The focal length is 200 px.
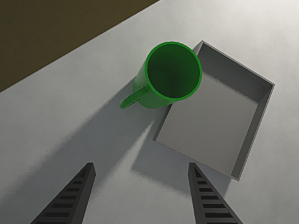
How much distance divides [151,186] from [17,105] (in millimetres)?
247

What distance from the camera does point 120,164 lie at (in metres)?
0.326

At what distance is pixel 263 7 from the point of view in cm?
40.6

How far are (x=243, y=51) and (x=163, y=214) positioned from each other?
13.37 inches

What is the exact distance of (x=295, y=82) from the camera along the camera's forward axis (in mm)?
409

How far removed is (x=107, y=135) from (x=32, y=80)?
0.143m

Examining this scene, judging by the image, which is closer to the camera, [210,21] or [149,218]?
[149,218]

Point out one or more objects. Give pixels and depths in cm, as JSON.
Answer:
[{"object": "mug", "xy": [166, 76], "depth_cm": 34.8}, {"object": "tray", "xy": [218, 114], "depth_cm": 36.5}]

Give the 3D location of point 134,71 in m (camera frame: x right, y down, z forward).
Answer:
(-0.027, -0.070, 0.341)

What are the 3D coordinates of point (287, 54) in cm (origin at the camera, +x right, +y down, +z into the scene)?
(29.0, -12.1, 41.0)

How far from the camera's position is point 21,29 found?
111.8 cm

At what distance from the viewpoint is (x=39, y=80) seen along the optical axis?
0.309 meters

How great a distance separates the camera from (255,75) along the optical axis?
0.365 m

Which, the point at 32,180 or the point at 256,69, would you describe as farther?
the point at 256,69

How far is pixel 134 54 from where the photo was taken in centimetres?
34.3

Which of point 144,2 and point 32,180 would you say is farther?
point 144,2

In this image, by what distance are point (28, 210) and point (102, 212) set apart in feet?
0.350

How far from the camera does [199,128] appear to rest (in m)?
0.355
